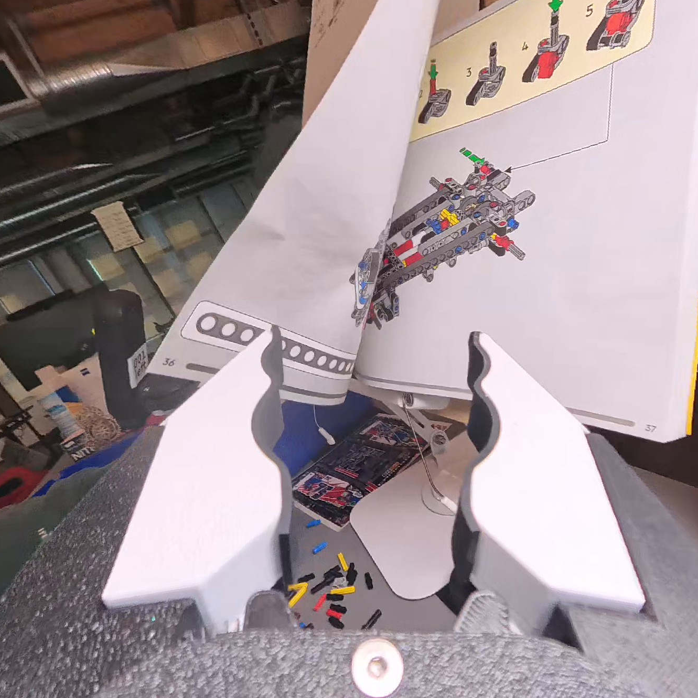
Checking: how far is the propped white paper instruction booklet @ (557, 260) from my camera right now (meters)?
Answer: 0.178 m.
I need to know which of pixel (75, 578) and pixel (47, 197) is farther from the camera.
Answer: Pixel (47, 197).
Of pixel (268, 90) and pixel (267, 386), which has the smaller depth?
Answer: Pixel (267, 386).
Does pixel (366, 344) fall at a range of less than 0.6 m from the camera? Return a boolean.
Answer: True
